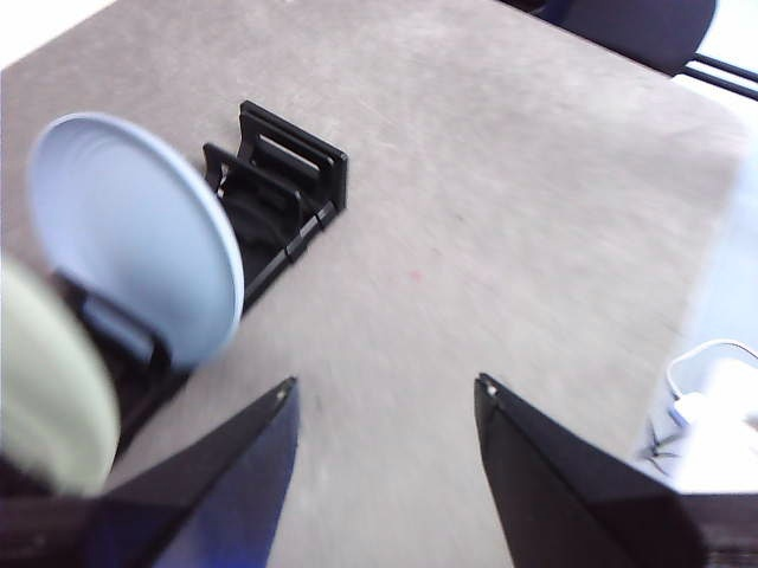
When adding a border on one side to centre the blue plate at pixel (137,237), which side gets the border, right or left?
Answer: left
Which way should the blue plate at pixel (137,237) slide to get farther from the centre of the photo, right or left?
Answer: left
